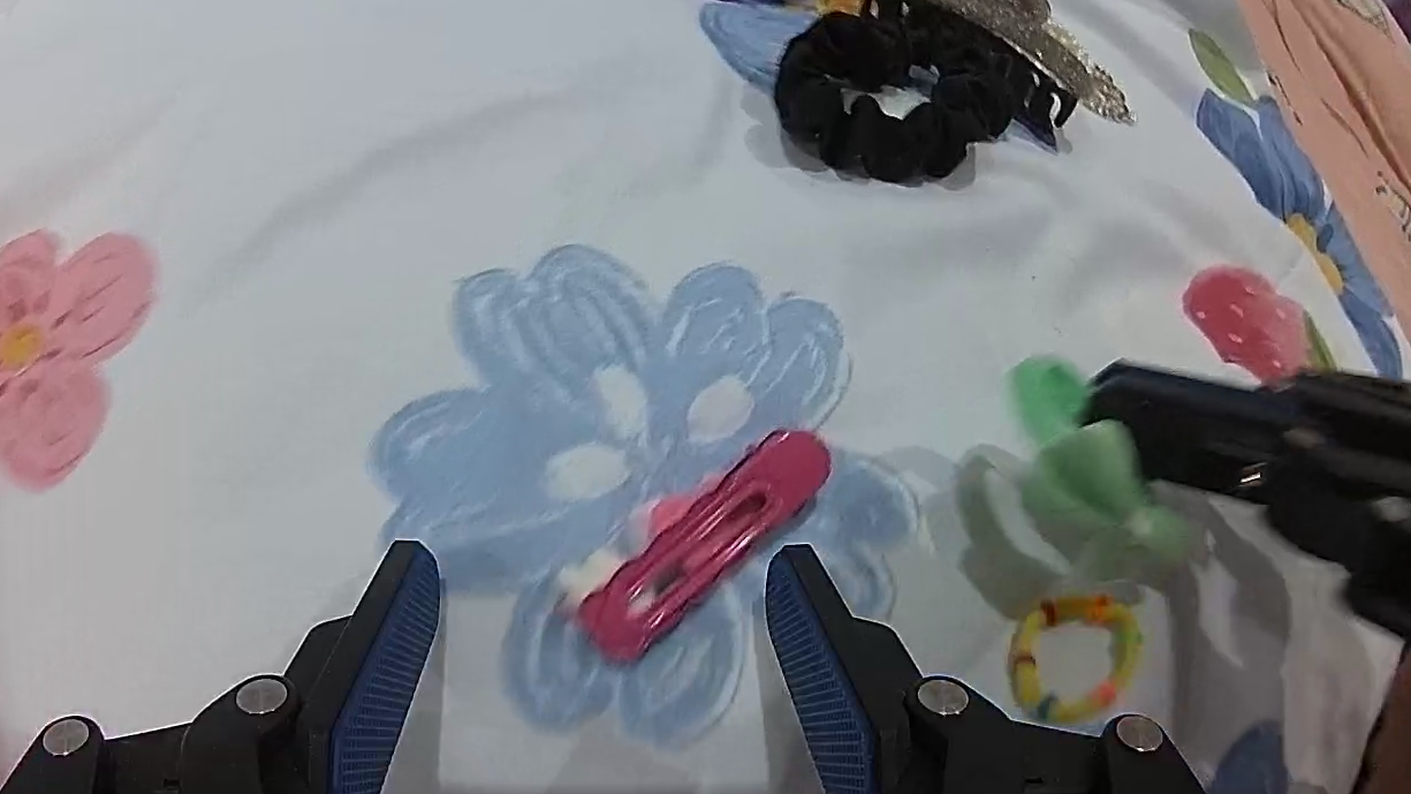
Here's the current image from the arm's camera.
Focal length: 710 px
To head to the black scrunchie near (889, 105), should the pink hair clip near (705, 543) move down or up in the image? up
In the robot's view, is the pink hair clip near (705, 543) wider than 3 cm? no
